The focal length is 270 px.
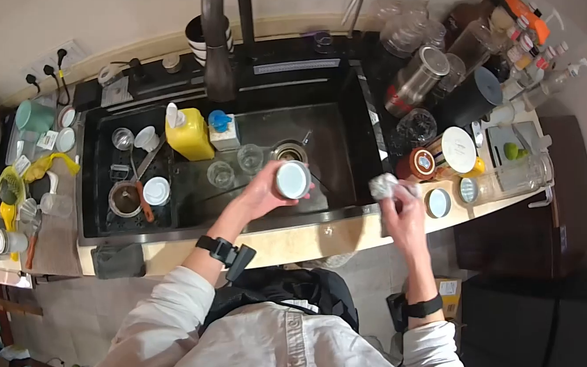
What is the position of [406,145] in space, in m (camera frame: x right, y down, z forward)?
(0.263, -0.085, 0.588)

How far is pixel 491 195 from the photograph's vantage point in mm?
594

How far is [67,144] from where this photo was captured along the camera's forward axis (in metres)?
0.488

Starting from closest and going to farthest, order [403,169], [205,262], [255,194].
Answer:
[205,262] < [255,194] < [403,169]

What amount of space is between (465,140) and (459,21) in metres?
0.326

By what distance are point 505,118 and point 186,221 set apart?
1.004 metres

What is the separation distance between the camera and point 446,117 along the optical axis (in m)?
0.501

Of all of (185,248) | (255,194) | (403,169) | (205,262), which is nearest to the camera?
(205,262)

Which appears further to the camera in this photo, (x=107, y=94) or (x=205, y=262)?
(x=107, y=94)

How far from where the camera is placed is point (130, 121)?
614mm

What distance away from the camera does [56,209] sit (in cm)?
45.7

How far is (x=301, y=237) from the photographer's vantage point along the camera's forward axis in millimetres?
550

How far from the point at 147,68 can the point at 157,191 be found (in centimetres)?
29.5

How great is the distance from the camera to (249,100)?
75.2 centimetres

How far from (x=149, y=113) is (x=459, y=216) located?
83.6 centimetres

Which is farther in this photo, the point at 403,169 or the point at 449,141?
the point at 403,169

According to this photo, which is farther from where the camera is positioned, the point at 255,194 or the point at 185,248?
the point at 185,248

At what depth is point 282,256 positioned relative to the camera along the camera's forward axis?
537 mm

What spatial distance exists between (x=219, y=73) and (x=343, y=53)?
1.308 feet

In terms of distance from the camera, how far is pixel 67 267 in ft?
1.466

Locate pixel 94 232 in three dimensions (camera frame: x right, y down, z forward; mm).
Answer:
(-473, 126, 516)

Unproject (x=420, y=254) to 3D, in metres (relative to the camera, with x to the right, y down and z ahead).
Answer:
(0.210, 0.116, 0.399)

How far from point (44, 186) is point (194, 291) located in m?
0.502
